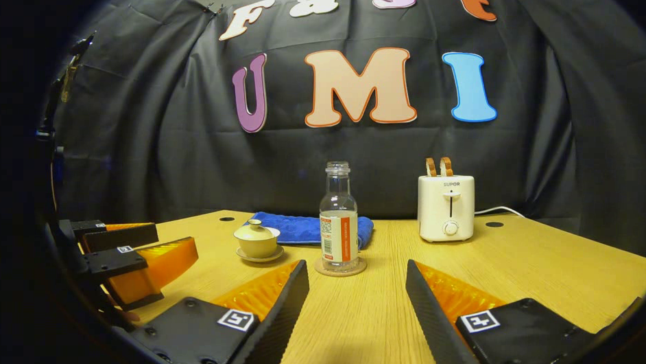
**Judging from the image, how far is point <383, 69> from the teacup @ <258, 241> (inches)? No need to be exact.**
25 in

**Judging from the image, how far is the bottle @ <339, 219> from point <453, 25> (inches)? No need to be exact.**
33 in

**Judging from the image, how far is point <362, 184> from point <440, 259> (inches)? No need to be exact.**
15 in

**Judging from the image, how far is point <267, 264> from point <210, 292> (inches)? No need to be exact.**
5 in

